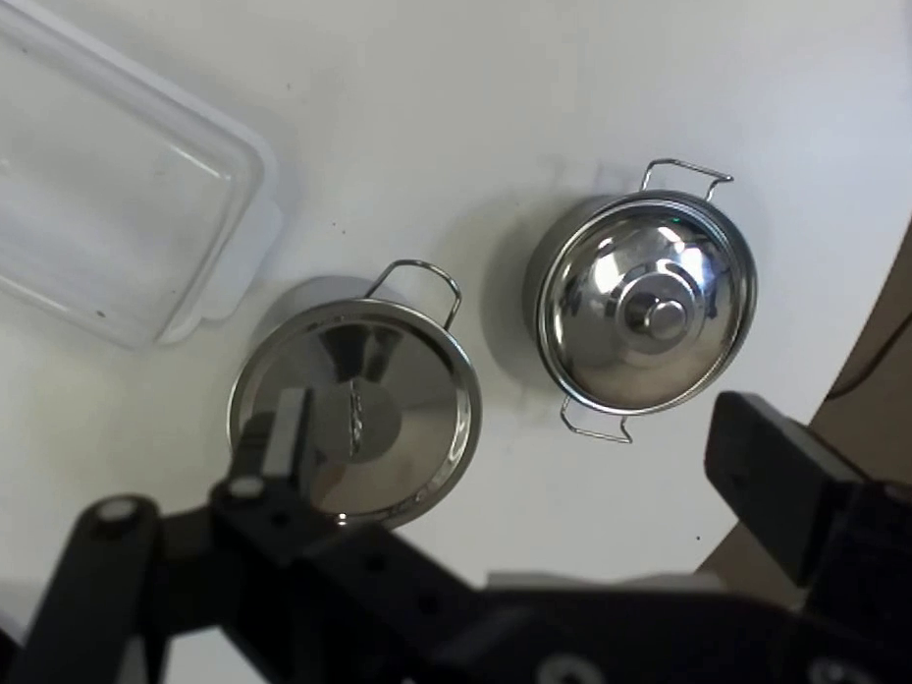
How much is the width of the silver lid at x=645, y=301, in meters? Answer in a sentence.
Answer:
The breadth of the silver lid at x=645, y=301 is about 0.101 m.
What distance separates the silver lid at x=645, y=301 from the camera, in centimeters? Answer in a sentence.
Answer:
The range from the camera to the silver lid at x=645, y=301 is 30.5 cm.
